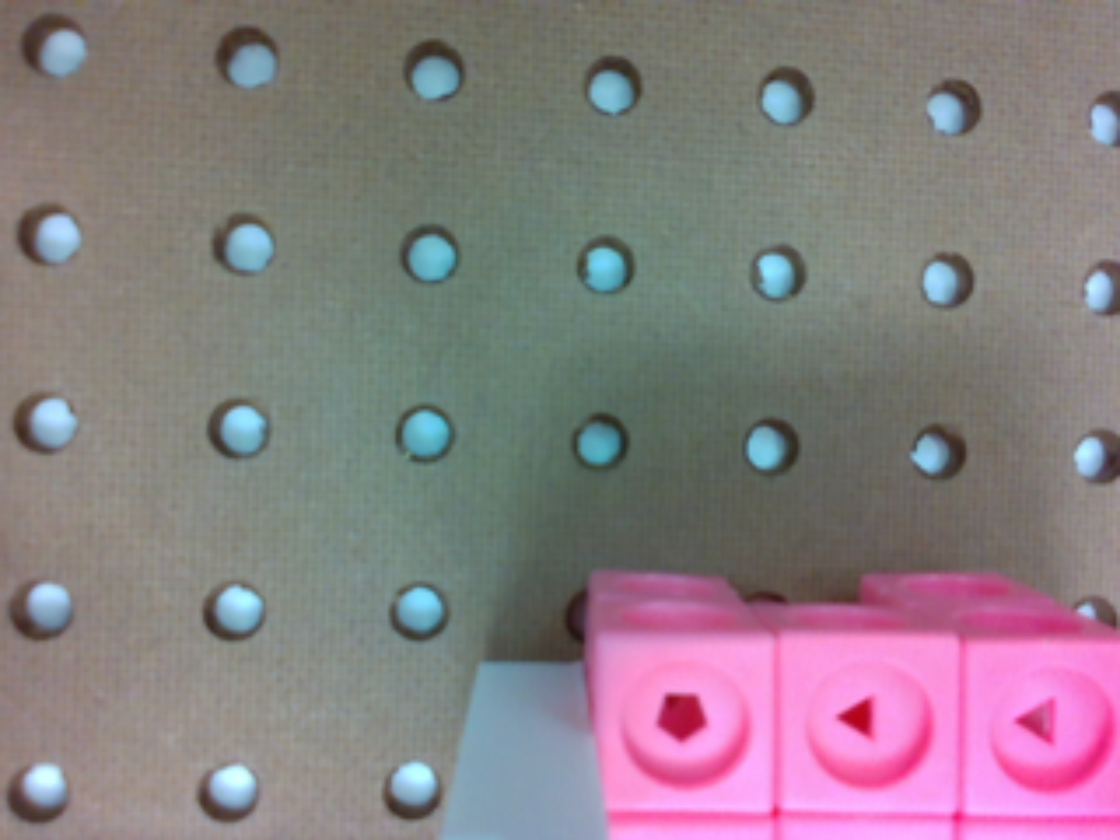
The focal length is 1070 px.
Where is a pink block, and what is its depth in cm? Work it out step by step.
Position in the image: (869, 673)
Opposite edges: (778, 710), (957, 710)
Span in the image = 957 - 778 = 179 px
True span ≈ 2.0 cm
Distance = focal length * true span / span in the image = 1070 * 2.0 / 179 = 12.0 cm
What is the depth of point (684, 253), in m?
0.155
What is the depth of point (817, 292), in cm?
15.7
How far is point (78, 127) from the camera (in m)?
0.146
